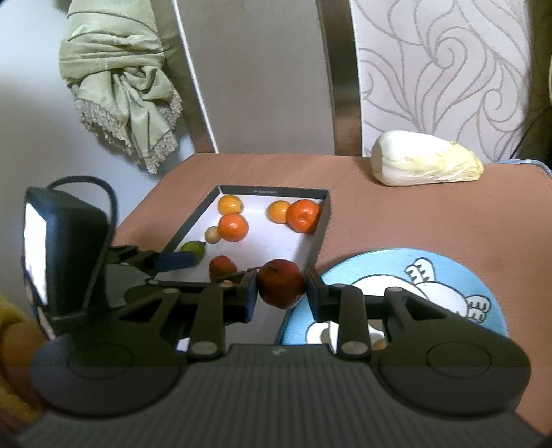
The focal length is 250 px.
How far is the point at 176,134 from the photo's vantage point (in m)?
0.561

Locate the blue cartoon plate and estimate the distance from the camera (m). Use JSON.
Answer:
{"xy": [445, 272], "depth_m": 0.214}

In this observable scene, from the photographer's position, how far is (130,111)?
43.4 cm

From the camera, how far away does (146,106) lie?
0.455m

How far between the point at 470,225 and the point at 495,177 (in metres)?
0.167

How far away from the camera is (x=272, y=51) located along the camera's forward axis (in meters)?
0.410

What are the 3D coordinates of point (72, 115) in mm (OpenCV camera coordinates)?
(-455, -212, 398)

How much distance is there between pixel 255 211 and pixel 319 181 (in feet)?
0.387

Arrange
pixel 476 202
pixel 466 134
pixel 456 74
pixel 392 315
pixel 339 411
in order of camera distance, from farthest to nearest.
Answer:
pixel 466 134 > pixel 456 74 > pixel 476 202 > pixel 392 315 > pixel 339 411

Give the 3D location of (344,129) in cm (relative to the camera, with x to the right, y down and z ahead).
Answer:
(12.6, -16.0, 46.8)

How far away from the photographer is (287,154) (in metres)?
0.506

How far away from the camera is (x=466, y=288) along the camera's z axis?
0.633ft

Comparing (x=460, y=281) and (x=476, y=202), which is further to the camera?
(x=476, y=202)

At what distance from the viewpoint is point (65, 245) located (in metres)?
0.081

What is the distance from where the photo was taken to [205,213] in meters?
0.361

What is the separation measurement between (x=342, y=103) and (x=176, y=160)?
486 millimetres

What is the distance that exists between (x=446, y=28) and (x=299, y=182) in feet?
1.425

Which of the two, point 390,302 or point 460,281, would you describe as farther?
point 460,281
